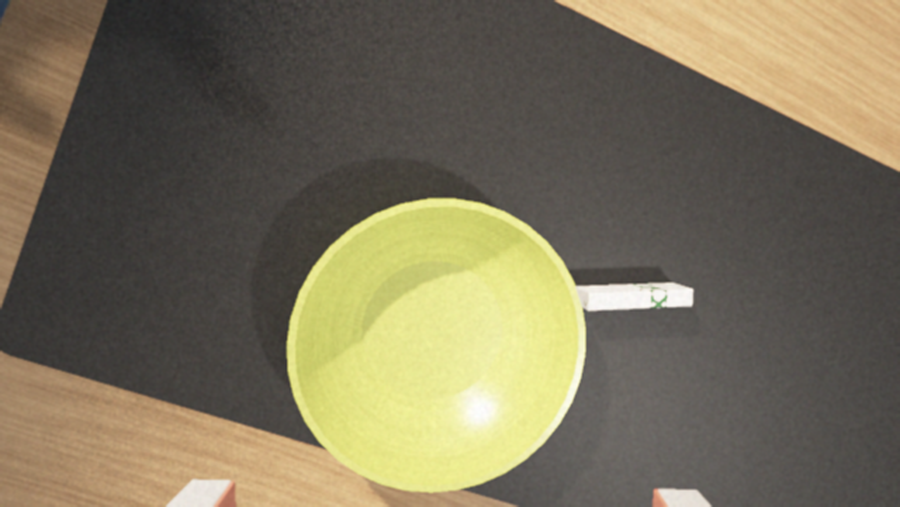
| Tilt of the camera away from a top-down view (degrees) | 11° |
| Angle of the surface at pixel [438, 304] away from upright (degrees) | 90° |
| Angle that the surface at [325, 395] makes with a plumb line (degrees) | 34° |
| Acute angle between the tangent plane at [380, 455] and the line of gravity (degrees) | 30° |
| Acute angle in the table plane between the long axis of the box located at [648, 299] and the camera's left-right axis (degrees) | 0° |
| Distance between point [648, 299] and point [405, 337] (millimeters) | 119 mm |
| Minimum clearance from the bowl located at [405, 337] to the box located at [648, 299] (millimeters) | 15 mm |
